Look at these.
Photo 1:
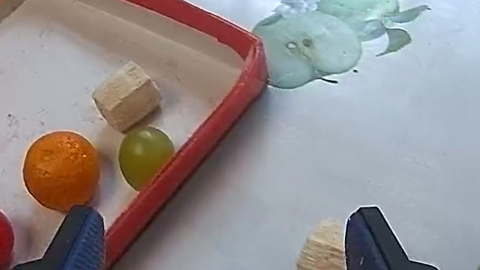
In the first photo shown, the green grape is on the left.
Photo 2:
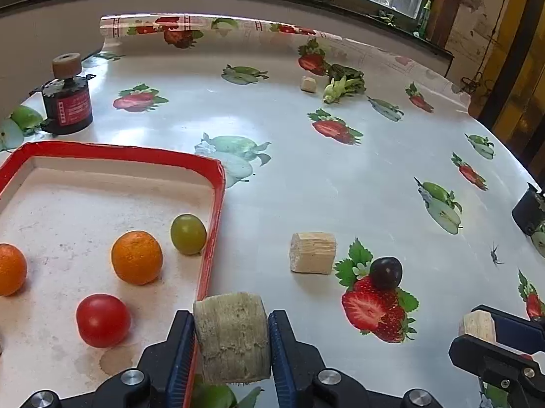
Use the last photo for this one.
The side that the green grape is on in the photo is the left.
